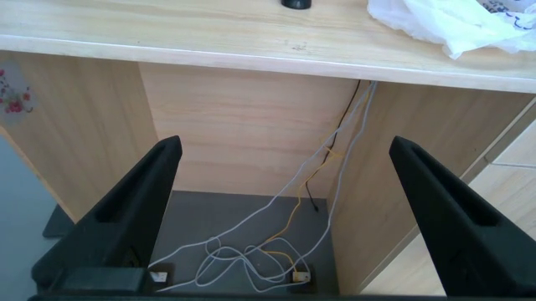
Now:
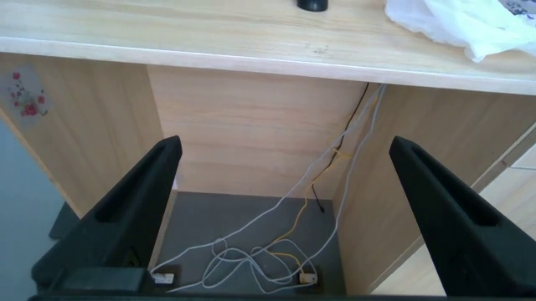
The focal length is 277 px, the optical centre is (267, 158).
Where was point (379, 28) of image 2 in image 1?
[361, 26]
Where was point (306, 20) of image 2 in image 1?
[289, 18]
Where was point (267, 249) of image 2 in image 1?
[260, 248]
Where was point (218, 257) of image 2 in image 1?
[211, 256]
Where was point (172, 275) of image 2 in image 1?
[165, 273]
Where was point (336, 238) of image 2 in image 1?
[329, 237]
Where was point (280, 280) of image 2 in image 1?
[274, 278]
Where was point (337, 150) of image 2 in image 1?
[329, 149]
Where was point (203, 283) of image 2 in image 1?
[196, 281]
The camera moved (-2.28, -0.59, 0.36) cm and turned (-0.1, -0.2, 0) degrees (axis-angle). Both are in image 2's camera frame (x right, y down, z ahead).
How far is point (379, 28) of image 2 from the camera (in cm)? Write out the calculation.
In image 1: (361, 26)
Lens distortion: small
With the camera's turn undone = (361, 26) rotated by (0.1, 0.2, 0) degrees = (362, 25)
Parallax in x = 362 - 379 = -17 px
Pixels from centre = 362 - 267 = 95 px
Depth = (focal length · move right - pixels from centre · move ahead) / parallax = (277 · (-2.28) - 95 · 0.36) / (-17) = (-631.56 - 34.2) / (-17) = -665.76 / (-17) = 39.2 cm
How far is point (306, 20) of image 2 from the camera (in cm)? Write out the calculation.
In image 1: (289, 18)
Lens distortion: small
With the camera's turn undone = (289, 18) rotated by (0.1, 0.2, 0) degrees = (290, 17)
Parallax in x = 290 - 306 = -16 px
Pixels from centre = 290 - 267 = 23 px
Depth = (focal length · move right - pixels from centre · move ahead) / parallax = (277 · (-2.28) - 23 · 0.36) / (-16) = (-631.56 - 8.28) / (-16) = -639.84 / (-16) = 40.0 cm
